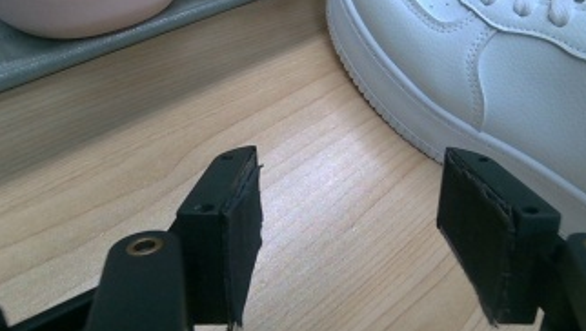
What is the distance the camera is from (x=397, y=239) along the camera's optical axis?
0.601 feet

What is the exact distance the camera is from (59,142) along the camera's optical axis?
0.18 meters

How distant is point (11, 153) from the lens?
17.5cm

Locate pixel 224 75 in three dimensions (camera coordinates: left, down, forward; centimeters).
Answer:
(3.6, -4.8, 21.7)

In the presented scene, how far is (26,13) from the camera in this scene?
0.18 m

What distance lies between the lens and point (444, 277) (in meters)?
0.18

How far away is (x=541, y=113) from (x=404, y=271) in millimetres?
97

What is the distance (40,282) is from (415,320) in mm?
148

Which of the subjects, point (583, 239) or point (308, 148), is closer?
point (583, 239)

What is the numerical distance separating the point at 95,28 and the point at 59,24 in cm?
1.4

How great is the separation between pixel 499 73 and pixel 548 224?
128mm

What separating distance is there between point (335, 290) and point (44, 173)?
0.13 m

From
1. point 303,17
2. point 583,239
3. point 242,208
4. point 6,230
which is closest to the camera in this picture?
point 583,239

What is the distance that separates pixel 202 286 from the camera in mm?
82

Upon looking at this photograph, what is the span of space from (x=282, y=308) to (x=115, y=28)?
0.15 m

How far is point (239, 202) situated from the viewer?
0.09 m

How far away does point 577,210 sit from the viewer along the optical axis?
17.7 cm

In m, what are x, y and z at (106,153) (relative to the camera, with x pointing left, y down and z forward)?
(0.082, -0.005, 0.182)

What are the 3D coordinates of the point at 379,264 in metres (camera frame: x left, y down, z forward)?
(-0.039, 0.045, 0.175)

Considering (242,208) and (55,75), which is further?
(55,75)

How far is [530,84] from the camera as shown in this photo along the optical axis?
0.17 metres

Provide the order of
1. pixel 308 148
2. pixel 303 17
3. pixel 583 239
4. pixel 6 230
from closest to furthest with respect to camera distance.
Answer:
pixel 583 239 → pixel 6 230 → pixel 308 148 → pixel 303 17

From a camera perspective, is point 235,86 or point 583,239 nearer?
point 583,239
